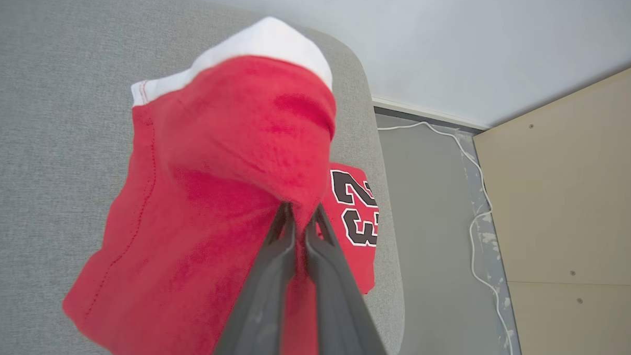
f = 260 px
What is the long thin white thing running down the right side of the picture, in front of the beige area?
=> It is a white cable.
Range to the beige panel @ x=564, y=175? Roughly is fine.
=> ~66 cm
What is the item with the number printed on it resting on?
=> The grey textured surface
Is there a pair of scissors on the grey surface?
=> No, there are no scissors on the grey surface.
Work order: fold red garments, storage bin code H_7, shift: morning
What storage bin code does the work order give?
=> H_7
